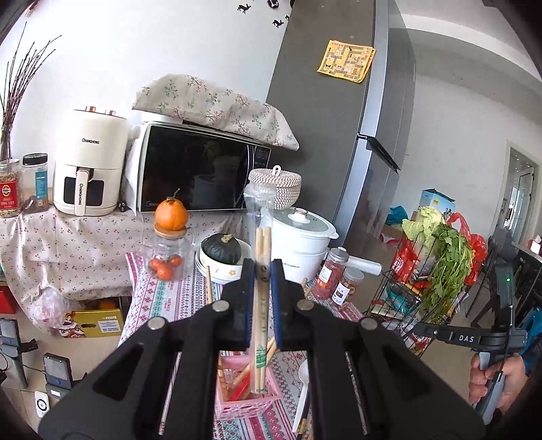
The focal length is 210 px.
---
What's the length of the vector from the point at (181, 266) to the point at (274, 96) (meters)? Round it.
0.92 meters.
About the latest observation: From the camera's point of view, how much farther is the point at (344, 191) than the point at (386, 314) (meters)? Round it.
0.20 meters.
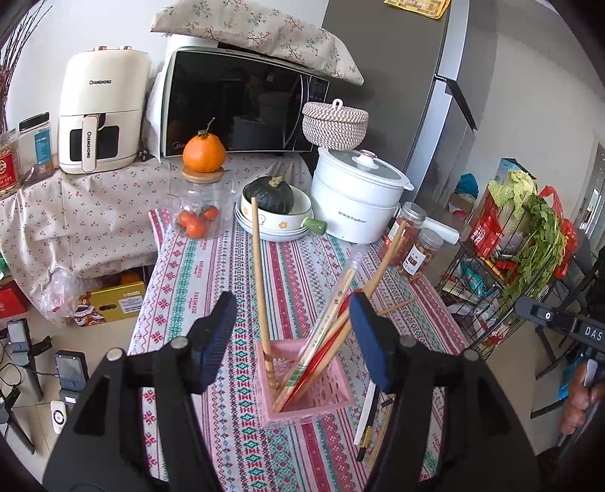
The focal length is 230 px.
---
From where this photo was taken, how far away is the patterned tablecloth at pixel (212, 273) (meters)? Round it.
0.38 meters.
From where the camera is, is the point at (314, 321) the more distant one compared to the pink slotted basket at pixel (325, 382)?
Yes.
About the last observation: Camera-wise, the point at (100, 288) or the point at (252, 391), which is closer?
The point at (252, 391).
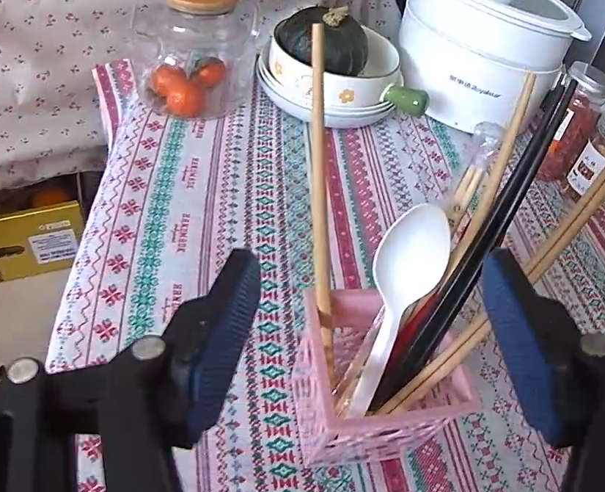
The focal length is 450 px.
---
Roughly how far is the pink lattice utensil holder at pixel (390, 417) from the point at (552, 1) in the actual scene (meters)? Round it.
0.57 meters.
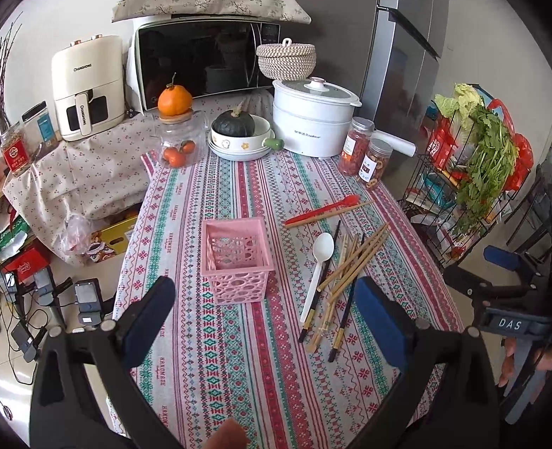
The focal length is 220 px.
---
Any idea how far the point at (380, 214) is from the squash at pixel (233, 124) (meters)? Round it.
0.40 meters.
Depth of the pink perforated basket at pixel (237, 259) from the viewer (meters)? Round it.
0.32 meters.
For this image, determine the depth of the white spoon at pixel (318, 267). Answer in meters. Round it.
0.33 meters.
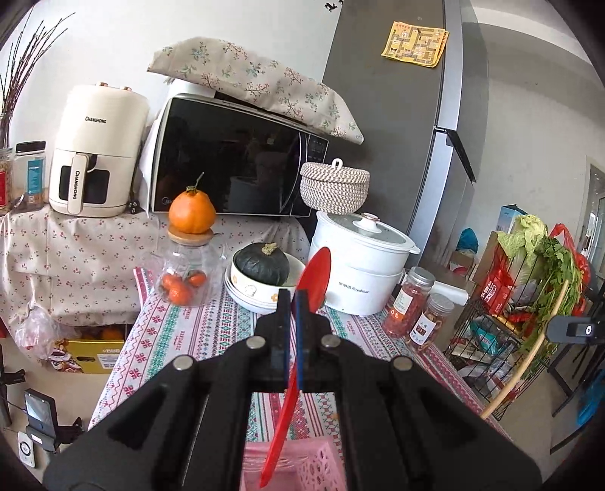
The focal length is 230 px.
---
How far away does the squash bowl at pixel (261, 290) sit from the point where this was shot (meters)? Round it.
0.38 meters.
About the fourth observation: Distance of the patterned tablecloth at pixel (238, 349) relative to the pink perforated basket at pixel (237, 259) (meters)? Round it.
0.13 meters.
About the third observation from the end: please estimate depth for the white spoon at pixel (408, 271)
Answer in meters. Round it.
0.22 meters.
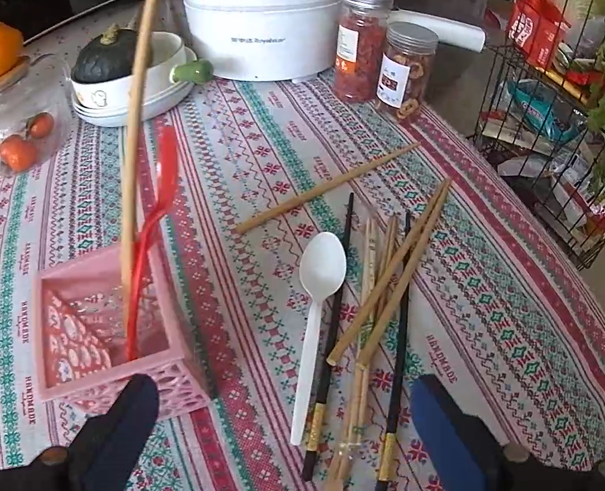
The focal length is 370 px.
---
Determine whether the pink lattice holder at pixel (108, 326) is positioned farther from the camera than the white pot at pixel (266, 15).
No.
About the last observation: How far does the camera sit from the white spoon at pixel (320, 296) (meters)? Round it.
0.27 meters.
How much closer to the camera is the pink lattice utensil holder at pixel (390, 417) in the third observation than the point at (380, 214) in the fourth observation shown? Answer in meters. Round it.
0.26 meters.
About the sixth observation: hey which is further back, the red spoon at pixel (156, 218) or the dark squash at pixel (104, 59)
The dark squash.
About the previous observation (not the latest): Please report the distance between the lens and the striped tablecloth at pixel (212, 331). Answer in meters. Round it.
0.34 meters.
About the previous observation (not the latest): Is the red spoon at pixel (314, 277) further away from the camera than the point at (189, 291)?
No.
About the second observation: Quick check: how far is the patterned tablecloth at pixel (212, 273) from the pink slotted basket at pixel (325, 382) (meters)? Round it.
0.26 meters.
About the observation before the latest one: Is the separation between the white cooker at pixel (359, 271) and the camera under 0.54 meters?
Yes.
